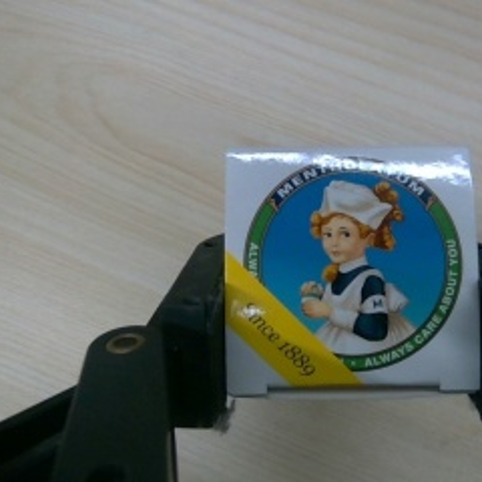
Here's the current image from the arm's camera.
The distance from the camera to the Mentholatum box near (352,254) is 81 millimetres.
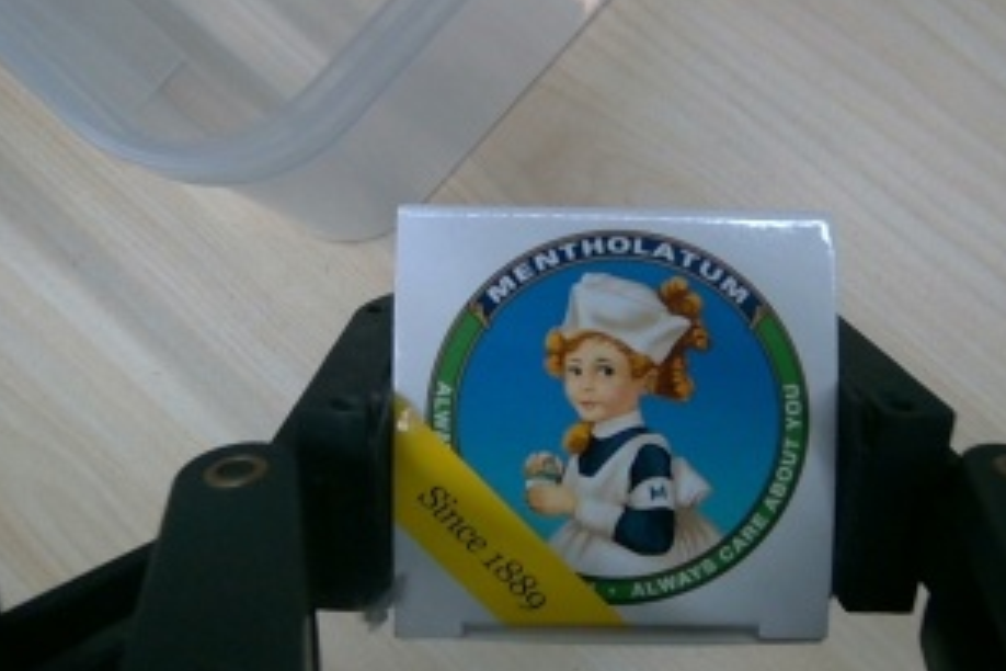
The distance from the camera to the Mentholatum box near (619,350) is 78 millimetres.
